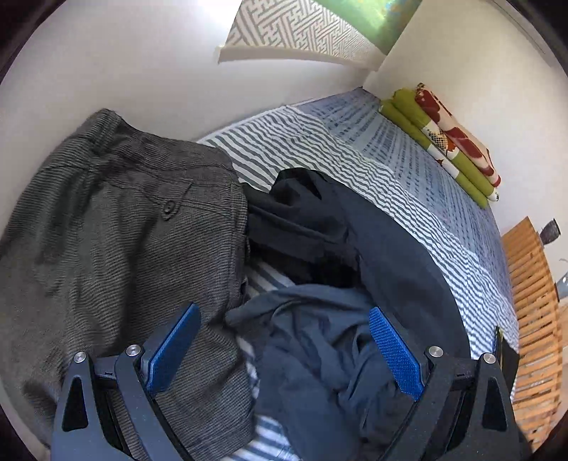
farthest of pixel (297, 350) and pixel (396, 164):
pixel (396, 164)
pixel (152, 270) depth from viewpoint:
22.5 cm
more remote of pixel (357, 185) and pixel (115, 134):
pixel (357, 185)
real distance pixel (357, 185) to pixel (152, 270):
45.2 cm
front-most of pixel (278, 100), pixel (255, 132):
pixel (255, 132)
pixel (297, 350) to pixel (396, 164) straight line:
72.3 cm
